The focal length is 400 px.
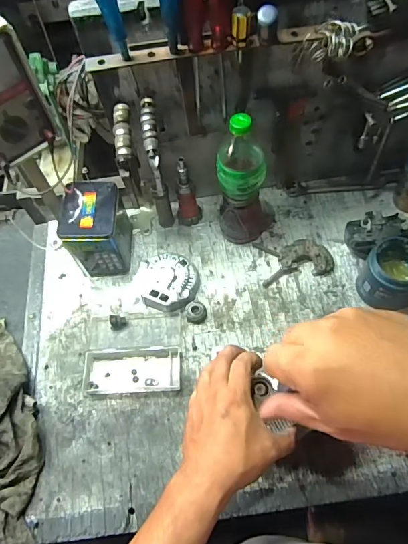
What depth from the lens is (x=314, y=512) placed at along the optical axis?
1295 millimetres

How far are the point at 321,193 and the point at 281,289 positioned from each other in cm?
24.9

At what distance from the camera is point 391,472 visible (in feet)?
1.93

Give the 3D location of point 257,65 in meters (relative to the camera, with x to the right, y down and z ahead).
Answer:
(0.080, -0.311, 0.607)

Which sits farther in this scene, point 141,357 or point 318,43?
point 141,357

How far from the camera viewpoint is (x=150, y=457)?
0.62 m

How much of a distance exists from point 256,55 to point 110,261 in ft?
1.38

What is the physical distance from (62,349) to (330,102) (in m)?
0.63

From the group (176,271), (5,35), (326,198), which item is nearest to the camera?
(5,35)

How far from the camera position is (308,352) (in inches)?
10.34

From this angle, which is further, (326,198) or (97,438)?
(326,198)

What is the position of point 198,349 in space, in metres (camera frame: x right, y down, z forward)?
(-0.010, 0.136, 0.703)

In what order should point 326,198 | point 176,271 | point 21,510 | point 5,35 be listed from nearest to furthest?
point 5,35 → point 21,510 → point 176,271 → point 326,198

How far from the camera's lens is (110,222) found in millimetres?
694

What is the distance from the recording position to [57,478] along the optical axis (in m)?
0.61

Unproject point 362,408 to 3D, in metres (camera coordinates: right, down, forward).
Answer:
(0.097, 0.084, 0.247)

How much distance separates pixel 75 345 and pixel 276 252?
41.1 cm

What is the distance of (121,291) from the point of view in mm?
773

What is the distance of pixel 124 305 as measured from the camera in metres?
0.76

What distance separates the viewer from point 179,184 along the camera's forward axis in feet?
2.51

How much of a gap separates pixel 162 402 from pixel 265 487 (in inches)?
7.87

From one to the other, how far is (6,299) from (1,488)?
37.5 cm
